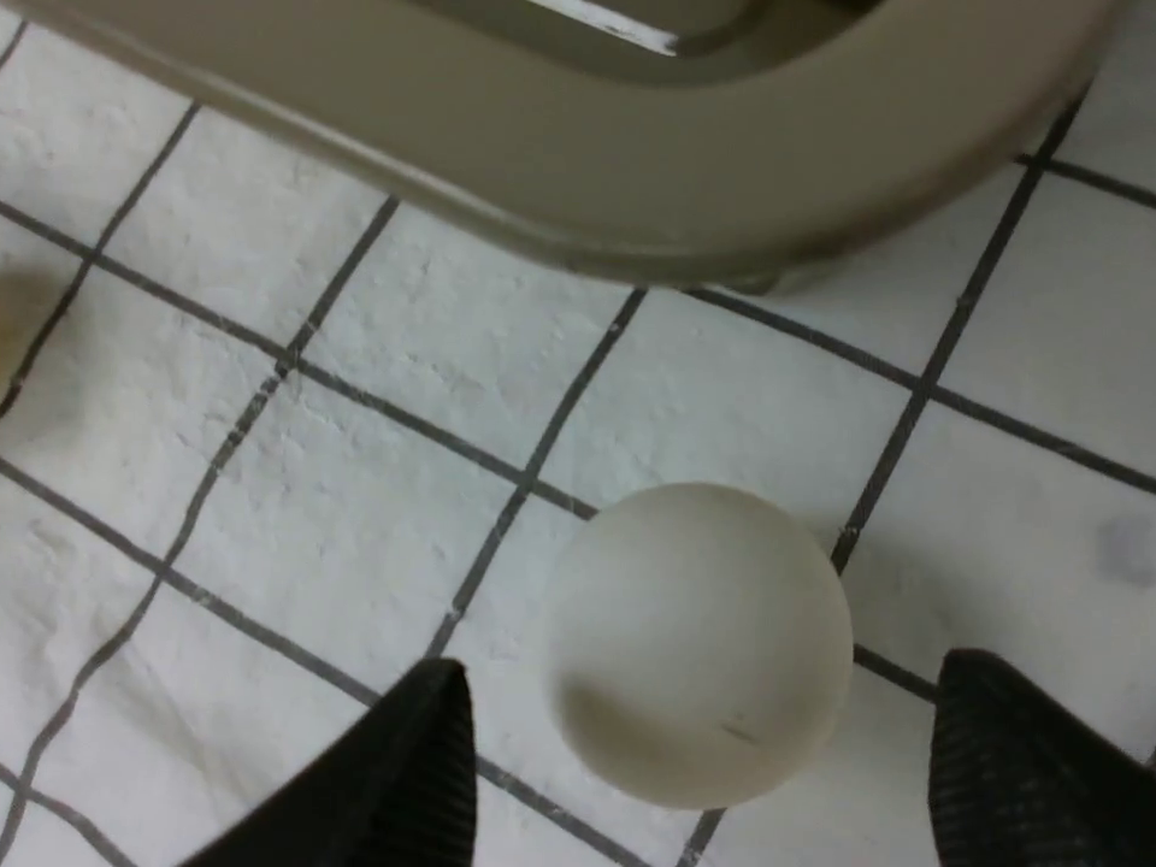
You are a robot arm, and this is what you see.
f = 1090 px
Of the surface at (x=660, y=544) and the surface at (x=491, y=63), the surface at (x=491, y=63) is higher.
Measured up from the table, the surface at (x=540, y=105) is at 87mm.
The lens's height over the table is 156mm.
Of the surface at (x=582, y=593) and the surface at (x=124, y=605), the surface at (x=124, y=605) is lower.
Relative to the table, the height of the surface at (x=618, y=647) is 33mm.
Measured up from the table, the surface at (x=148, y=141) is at 0mm.
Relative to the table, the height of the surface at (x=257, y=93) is 88mm.
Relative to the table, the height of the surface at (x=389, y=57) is 87mm.
